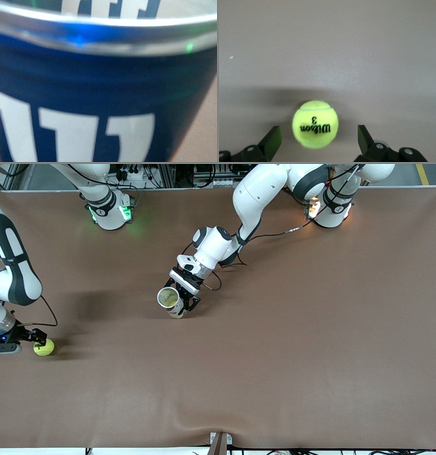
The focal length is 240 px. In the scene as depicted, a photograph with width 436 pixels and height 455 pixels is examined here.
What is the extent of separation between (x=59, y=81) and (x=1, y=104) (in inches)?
0.91

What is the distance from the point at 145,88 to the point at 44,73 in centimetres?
3.1

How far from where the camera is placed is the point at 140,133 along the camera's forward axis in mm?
84

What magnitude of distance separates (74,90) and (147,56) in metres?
0.022

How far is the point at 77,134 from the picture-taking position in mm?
73

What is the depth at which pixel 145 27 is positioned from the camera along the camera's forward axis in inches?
2.60

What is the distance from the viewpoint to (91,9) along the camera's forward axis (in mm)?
145

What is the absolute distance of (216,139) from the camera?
303mm

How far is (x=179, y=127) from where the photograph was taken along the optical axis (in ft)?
0.343

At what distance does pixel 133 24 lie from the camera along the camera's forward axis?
0.063m

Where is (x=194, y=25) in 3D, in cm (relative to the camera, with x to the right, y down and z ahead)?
(2.7, -1.8, 7.9)

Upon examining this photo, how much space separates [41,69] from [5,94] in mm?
17

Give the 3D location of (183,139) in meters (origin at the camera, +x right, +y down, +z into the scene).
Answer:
(0.039, 0.030, 0.125)

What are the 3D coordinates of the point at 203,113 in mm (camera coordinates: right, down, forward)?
(129, 44, 331)

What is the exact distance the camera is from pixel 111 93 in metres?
0.068

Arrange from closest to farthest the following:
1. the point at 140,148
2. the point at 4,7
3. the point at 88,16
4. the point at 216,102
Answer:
1. the point at 4,7
2. the point at 140,148
3. the point at 88,16
4. the point at 216,102

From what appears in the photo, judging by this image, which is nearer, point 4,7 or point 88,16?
point 4,7

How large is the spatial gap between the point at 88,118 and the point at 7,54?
0.096 ft

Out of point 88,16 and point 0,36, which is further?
point 88,16

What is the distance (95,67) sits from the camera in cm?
6.2

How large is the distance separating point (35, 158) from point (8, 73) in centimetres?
3.2

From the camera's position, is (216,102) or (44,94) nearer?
(44,94)

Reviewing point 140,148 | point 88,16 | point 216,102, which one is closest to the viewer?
point 140,148
